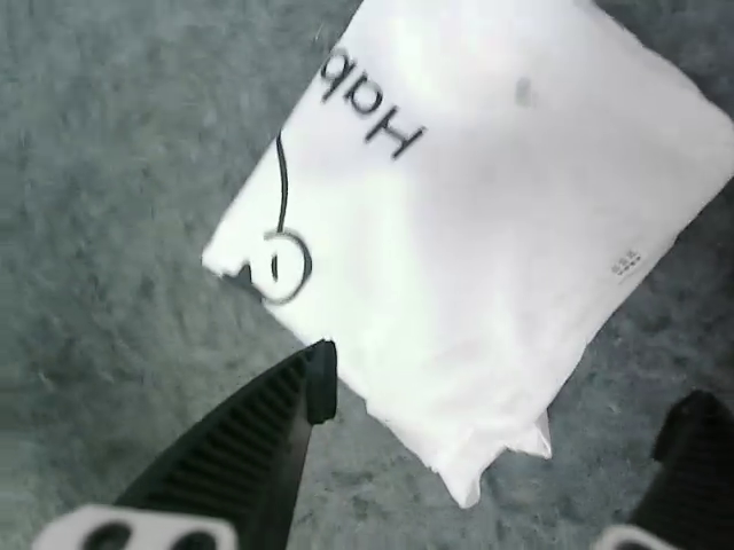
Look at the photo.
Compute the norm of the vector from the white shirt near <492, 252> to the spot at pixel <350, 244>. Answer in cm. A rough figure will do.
roughly 6 cm
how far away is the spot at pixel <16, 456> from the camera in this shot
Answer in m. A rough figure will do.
roughly 0.26 m
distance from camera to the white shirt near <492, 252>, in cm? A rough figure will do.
roughly 21 cm
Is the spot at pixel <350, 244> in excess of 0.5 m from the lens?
no
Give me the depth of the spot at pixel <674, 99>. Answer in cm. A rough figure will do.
roughly 19 cm
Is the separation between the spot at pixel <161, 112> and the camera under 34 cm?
yes
